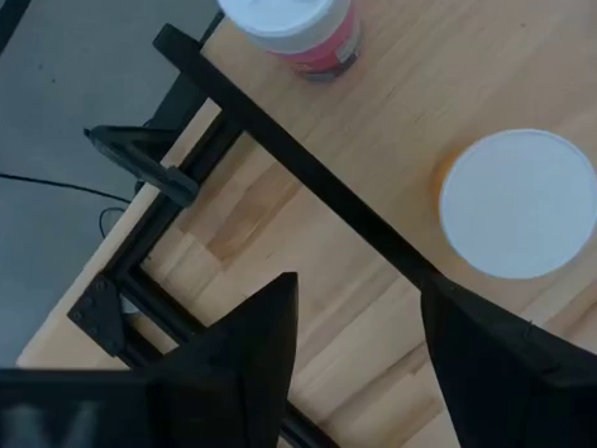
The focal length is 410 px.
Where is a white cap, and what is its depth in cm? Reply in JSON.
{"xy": [519, 199], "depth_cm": 12.0}
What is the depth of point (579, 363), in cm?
6.2
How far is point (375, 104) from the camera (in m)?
0.185
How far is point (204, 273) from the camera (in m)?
0.374
